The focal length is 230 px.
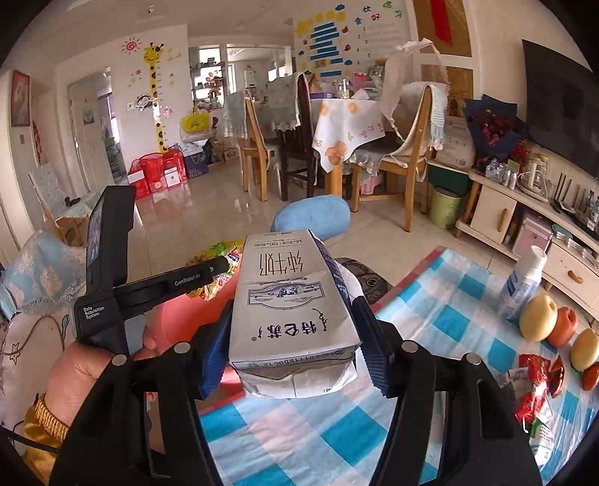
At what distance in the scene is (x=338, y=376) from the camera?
0.091 m

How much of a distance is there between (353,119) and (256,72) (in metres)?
4.657

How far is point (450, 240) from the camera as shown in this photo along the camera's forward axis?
120.2cm

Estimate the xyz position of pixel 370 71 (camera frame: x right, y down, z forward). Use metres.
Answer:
(0.532, -1.232, 1.233)

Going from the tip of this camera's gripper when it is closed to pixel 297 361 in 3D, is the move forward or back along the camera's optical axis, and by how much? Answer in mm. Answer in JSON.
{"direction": "back", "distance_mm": 47}

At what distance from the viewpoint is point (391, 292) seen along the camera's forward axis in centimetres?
35.0

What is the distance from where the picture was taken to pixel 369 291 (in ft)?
1.990

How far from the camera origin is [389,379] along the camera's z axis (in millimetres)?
63

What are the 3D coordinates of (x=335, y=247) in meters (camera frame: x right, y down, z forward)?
(0.217, 0.018, 1.255)

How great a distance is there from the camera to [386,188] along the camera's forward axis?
1800 millimetres

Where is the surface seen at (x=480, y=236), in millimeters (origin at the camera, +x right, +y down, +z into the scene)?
(1098, -48, 1044)

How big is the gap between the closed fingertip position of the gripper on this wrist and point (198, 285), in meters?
0.088

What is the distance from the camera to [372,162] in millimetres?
1256

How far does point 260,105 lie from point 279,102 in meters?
0.443

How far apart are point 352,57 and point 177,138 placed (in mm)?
2384

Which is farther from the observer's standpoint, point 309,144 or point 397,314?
point 309,144

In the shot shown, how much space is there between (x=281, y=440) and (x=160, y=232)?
1732 millimetres

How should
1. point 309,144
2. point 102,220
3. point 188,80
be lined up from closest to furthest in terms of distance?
point 102,220, point 309,144, point 188,80

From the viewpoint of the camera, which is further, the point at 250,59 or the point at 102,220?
the point at 250,59

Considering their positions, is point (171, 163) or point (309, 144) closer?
point (309, 144)

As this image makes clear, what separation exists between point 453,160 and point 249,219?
143.8 cm

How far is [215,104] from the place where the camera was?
126.33 inches

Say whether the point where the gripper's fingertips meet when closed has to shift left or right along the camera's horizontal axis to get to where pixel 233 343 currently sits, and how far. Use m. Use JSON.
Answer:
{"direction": "left", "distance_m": 0.027}

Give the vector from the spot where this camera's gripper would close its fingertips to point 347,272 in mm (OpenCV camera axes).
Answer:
(86, 12, 249)

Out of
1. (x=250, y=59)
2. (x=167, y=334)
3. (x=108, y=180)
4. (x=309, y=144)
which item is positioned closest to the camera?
(x=167, y=334)

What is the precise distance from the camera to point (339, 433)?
18.0cm

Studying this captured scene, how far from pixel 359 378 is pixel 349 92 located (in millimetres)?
1370
